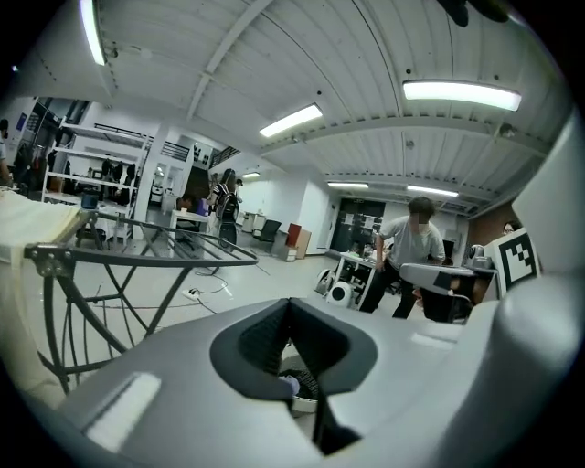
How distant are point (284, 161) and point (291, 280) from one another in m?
3.525

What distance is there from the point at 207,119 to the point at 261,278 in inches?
141.79

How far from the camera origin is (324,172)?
4235 mm

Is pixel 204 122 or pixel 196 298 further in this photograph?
pixel 204 122

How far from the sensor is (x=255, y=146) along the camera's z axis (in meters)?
3.434

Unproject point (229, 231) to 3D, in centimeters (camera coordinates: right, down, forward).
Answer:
(-84.8, 2.1, 190.2)

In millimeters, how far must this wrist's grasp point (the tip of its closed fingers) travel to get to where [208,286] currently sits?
1875

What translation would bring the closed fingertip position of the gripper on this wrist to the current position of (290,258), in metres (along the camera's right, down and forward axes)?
(0.036, 0.684, 3.461)

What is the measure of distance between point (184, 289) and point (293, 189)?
380.7 cm

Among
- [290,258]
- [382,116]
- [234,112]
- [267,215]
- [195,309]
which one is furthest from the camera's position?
[267,215]

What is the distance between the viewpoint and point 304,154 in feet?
10.979

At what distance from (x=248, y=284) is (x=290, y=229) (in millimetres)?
2429

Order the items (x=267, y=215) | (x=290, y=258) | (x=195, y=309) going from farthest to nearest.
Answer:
(x=267, y=215) > (x=290, y=258) > (x=195, y=309)

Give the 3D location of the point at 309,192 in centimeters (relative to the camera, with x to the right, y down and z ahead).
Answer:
(63.9, -116.3, 409.6)

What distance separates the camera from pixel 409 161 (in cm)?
217.1

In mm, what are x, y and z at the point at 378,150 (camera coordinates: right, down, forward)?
(1836, -1627, 2270)

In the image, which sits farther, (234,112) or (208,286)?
(234,112)

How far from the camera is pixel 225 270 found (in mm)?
2136

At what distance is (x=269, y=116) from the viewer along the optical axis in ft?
6.985

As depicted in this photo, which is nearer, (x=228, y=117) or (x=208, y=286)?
(x=208, y=286)

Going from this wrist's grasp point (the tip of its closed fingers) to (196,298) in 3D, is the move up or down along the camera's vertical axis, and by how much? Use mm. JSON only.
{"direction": "down", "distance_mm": 670}

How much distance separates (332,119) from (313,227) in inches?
128.42

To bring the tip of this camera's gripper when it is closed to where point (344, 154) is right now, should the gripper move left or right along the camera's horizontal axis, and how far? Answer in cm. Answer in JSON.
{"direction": "right", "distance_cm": 130.7}

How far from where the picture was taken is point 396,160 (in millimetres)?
2334

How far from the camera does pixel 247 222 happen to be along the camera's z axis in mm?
4974

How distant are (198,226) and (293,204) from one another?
268.0cm

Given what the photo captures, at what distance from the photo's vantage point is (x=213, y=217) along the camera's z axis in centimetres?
183.5
